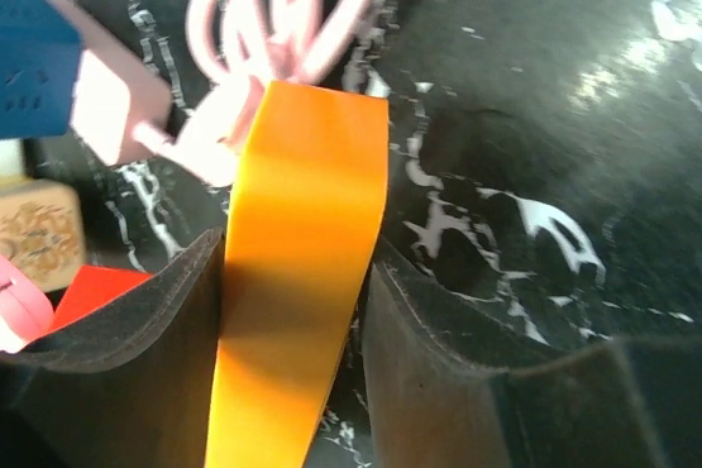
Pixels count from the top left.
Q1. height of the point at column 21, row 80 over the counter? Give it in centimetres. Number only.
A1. 5.5

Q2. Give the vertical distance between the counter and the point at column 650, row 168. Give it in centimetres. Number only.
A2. 0.0

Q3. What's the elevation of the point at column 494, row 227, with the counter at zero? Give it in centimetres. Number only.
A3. 0.0

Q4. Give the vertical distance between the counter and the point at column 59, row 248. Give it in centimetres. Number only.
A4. 3.7

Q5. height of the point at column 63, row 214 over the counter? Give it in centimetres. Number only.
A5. 3.3

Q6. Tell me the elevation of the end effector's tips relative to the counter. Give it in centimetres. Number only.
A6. 5.4

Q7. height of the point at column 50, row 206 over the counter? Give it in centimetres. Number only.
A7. 3.8

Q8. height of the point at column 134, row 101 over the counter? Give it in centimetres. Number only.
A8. 2.2

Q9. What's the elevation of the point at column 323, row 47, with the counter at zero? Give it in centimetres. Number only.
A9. 2.3

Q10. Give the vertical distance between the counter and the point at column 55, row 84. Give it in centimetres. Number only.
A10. 4.0

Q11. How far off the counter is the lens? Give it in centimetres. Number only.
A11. 15.7

